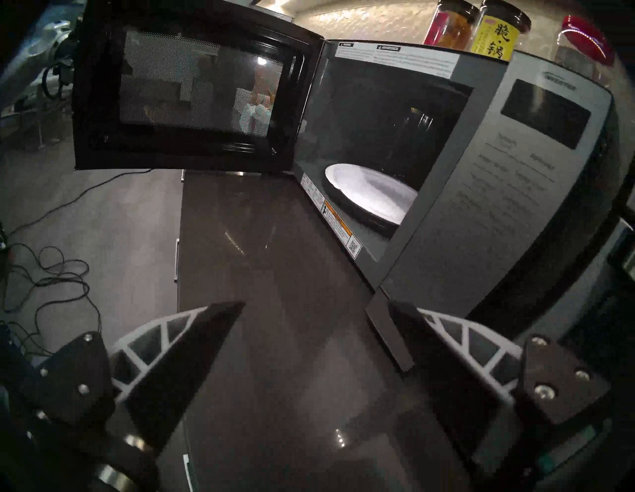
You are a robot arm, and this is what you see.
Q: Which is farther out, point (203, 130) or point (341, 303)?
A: Point (203, 130).
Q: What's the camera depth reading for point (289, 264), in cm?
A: 33.6cm.
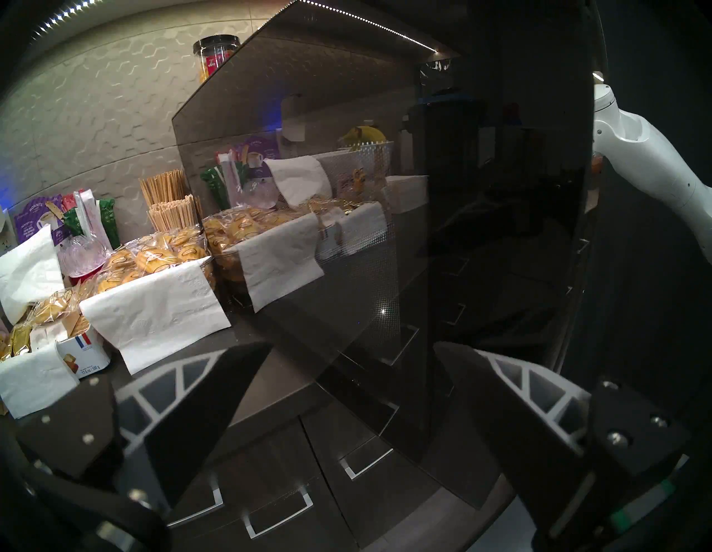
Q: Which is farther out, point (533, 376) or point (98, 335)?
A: Point (98, 335).
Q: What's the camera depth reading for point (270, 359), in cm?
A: 33.9cm.
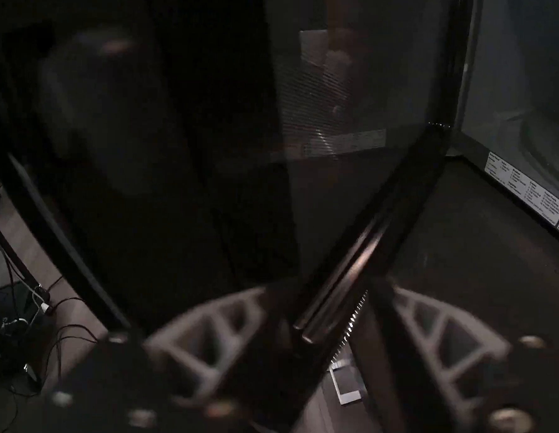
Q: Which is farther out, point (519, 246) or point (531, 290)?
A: Point (519, 246).
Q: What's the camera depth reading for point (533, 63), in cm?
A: 32.4cm.
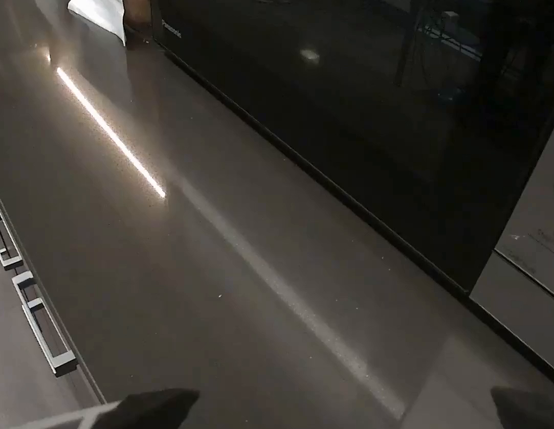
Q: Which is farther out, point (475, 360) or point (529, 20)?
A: Point (475, 360).
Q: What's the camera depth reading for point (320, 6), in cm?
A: 31.9cm.
